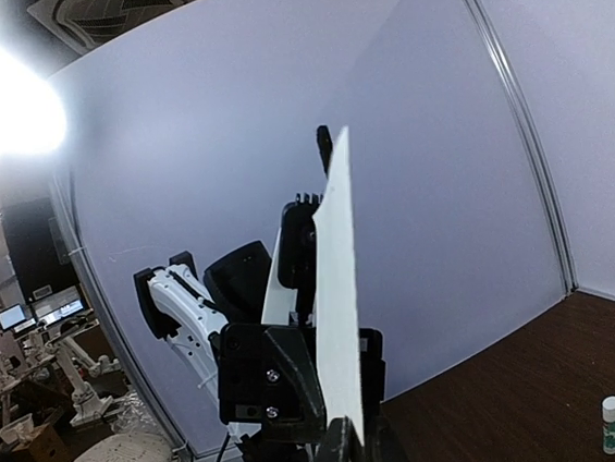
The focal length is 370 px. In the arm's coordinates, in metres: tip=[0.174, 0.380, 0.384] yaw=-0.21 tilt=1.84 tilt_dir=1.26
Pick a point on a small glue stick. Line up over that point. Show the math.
Small glue stick: pixel (611, 404)
Where the gripper would land: below the image
Error right in the image ≈ 0.221 m
Error up in the image ≈ 0.228 m
Image right, in the arm's axes = (cos(yaw), sin(yaw)) = (cos(-0.21), sin(-0.21)) = (0.978, -0.208)
Image up, in the arm's axes = (-sin(yaw), cos(yaw)) = (0.208, 0.978)
Move = error right × image right + error up × image up = 0.221 × (0.978, -0.208) + 0.228 × (0.208, 0.978) = (0.264, 0.177) m
New position = tip + move = (0.174, 0.380) + (0.264, 0.177) = (0.438, 0.557) m
Length of the move = √(0.264² + 0.177²) = 0.318 m
Lined up before moving (within 0.02 m)? 0.318 ≥ 0.02, so no
